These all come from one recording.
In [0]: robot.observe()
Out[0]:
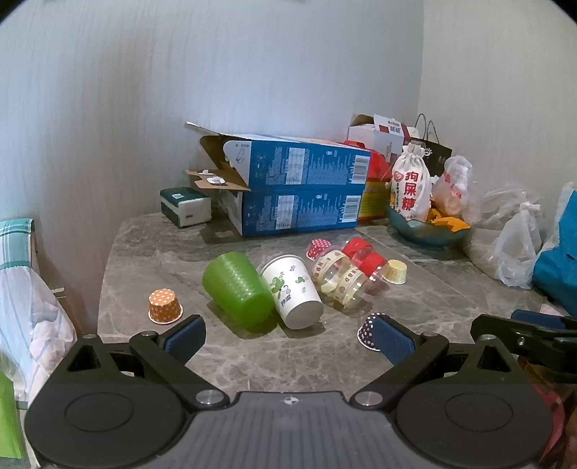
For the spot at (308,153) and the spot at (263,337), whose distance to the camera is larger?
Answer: the spot at (308,153)
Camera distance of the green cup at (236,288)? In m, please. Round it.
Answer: 0.31 m
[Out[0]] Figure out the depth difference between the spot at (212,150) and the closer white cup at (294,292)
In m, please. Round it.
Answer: 0.34 m
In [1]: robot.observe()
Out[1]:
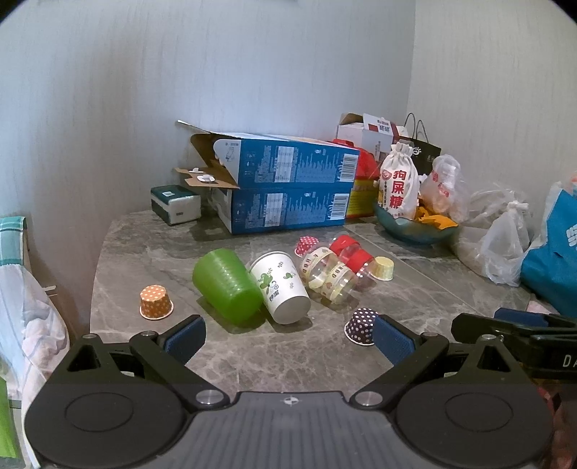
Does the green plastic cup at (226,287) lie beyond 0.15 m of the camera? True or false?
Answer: true
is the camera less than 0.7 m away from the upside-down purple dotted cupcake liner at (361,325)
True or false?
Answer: true
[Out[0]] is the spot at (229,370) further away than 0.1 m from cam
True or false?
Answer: true
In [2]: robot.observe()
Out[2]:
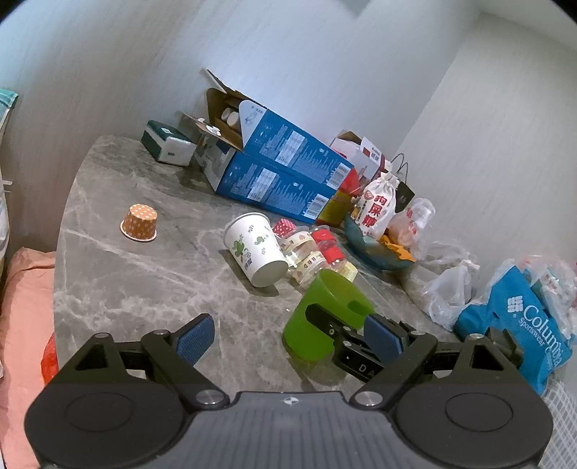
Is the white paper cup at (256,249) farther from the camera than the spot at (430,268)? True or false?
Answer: false
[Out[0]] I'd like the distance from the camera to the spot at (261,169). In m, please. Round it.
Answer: 0.49 m
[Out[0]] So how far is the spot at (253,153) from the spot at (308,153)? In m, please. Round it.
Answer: 0.12 m
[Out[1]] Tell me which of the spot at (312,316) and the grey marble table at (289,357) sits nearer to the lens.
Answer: the grey marble table at (289,357)
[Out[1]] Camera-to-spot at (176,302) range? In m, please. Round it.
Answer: 0.35 m
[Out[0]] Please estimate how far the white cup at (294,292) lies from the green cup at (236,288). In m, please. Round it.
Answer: 0.07 m
